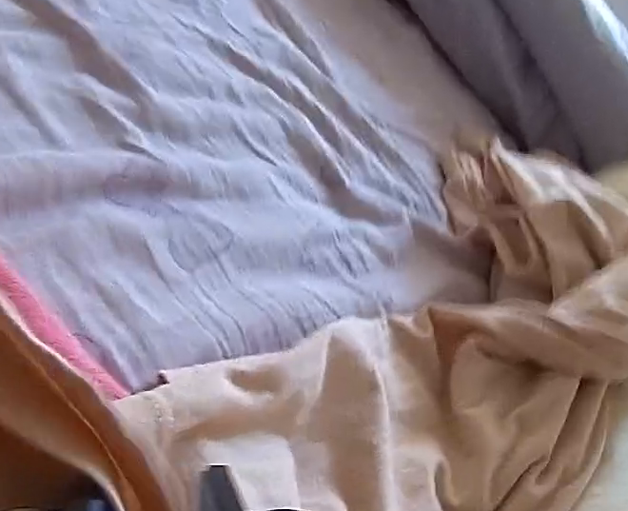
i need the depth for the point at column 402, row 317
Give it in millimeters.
Roughly 338 mm.
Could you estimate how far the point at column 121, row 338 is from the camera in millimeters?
Roughly 216 mm.
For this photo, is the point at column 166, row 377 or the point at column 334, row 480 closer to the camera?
The point at column 166, row 377.
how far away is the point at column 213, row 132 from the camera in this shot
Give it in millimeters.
Roughly 318 mm.
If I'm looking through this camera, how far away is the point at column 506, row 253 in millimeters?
Roughly 424 mm.
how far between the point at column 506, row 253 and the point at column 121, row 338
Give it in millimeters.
Roughly 275 mm.
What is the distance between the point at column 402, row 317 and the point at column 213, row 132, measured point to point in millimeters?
Roughly 123 mm.
